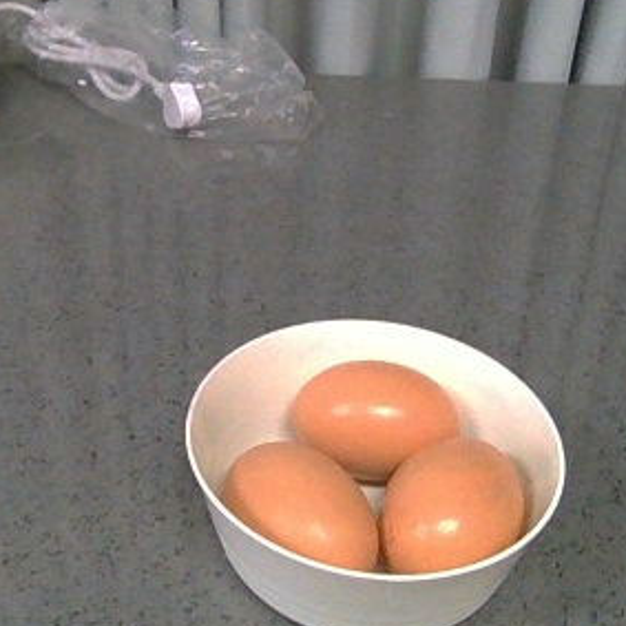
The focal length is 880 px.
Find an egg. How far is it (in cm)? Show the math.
Position in the image: (286, 492)
Opposite edges: (233, 465), (378, 537)
Size in the image = √((378 − 233)² + (537 − 465)²) = 162 px
Physical size ≈ 4.9 cm
Distance = focal length × physical size ÷ size in the image = 880 × 4.9 ÷ 162 = 26.6 cm
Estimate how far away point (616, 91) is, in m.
0.688
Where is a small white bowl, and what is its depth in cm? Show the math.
Position in the image: (242, 399)
Opposite edges: (225, 359), (503, 577)
Size in the image = √((503 − 225)² + (577 − 359)²) = 353 px
Physical size ≈ 11.3 cm
Distance = focal length × physical size ÷ size in the image = 880 × 11.3 ÷ 353 = 28.2 cm
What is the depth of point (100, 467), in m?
0.329
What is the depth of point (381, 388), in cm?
30.3
